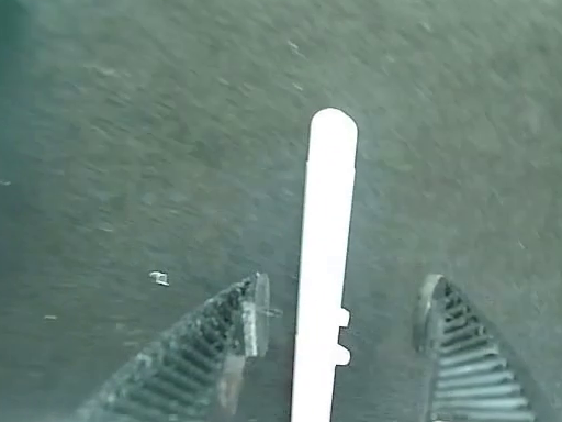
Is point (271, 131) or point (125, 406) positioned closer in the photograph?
point (125, 406)

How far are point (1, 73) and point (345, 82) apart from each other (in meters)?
0.099

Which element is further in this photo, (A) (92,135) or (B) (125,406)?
(A) (92,135)

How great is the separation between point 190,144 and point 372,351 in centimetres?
9.3

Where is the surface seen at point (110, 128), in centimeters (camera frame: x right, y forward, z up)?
(-5.1, 15.0, 2.5)

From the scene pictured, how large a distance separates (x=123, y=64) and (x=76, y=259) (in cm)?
6.5

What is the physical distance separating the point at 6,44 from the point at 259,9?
7.3cm

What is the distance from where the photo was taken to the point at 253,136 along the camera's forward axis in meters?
0.150

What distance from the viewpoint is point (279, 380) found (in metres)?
0.177

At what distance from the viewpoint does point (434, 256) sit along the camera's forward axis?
161 millimetres

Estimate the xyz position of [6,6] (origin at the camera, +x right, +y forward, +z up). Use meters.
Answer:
(-0.077, 0.141, 0.057)

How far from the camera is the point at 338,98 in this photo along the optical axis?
0.146 meters

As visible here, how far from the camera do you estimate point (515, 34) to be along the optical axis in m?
0.139

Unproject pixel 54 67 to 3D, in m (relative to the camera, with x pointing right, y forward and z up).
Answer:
(-0.065, 0.145, 0.041)

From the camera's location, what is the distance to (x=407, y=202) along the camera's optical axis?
0.510 feet

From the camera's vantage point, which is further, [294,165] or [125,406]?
[294,165]

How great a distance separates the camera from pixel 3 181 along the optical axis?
0.512 ft

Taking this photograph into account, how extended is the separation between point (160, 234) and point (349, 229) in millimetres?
60

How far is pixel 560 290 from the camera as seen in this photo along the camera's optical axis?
16.3cm

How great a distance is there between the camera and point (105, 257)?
16.3cm

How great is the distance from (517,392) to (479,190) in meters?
0.079
